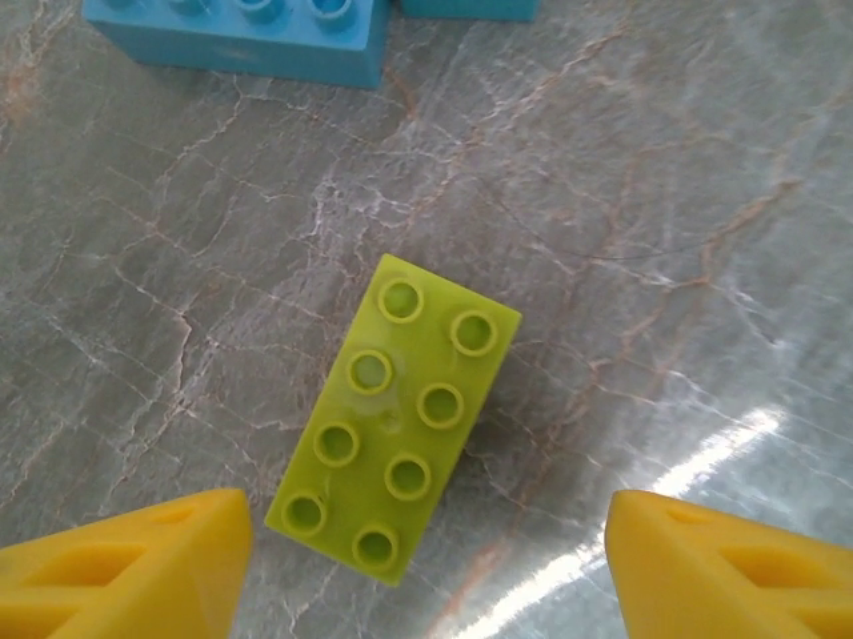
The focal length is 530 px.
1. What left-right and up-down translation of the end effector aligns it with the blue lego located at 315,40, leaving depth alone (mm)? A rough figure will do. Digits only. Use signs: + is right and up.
-24, +77
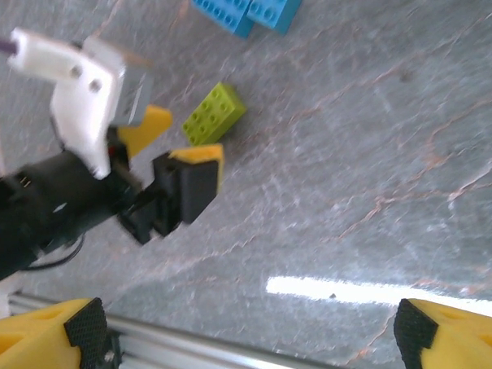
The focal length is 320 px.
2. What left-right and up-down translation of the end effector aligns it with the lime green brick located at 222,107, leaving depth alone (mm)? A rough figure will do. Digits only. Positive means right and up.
-24, +15
